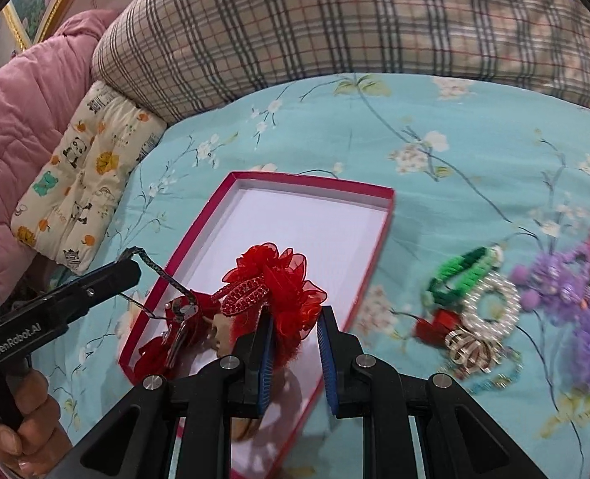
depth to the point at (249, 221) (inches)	11.7
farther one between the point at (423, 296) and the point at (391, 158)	point at (391, 158)
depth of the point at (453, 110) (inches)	9.8
